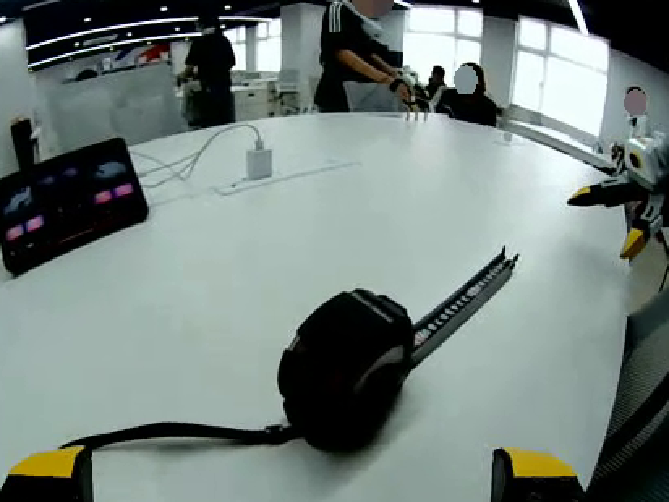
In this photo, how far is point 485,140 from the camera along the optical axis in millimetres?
1300

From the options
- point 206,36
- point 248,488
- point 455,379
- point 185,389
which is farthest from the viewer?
point 206,36

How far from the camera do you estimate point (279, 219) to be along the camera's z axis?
18.11 inches

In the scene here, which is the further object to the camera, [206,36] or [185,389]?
[206,36]

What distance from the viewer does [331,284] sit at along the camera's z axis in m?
0.342

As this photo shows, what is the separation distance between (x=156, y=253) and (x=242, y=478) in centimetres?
29.3

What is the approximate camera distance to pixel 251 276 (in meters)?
0.342

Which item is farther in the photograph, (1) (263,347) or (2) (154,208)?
(2) (154,208)

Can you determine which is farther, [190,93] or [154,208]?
[190,93]

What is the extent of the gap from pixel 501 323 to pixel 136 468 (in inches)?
13.29

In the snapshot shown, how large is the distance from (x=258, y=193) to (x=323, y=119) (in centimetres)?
83.1

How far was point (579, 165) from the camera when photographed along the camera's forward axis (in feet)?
4.281

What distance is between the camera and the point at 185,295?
307 mm

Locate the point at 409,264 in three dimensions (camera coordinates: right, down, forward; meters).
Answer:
(0.085, 0.015, 0.386)

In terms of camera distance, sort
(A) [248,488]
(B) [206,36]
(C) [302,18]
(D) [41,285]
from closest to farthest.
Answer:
1. (A) [248,488]
2. (D) [41,285]
3. (B) [206,36]
4. (C) [302,18]

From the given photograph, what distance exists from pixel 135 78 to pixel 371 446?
1210mm

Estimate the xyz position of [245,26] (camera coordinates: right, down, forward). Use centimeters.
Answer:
(-159.6, -450.2, 554.6)

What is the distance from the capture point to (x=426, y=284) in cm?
35.5

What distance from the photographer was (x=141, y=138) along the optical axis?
3.174 ft

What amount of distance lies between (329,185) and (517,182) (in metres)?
0.523

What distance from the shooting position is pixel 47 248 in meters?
0.338

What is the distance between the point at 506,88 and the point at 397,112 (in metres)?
4.373

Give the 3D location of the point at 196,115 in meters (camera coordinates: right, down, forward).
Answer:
(-1.163, -1.220, 2.666)
